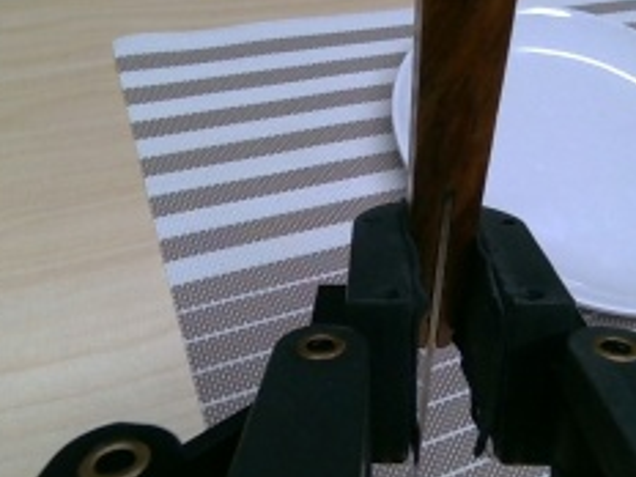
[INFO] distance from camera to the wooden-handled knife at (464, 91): 0.07 meters.
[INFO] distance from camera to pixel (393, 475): 0.21 meters.
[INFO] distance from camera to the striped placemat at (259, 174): 0.28 meters.
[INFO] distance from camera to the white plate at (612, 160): 0.29 meters.
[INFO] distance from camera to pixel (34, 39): 0.31 meters.
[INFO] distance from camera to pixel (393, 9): 0.35 meters.
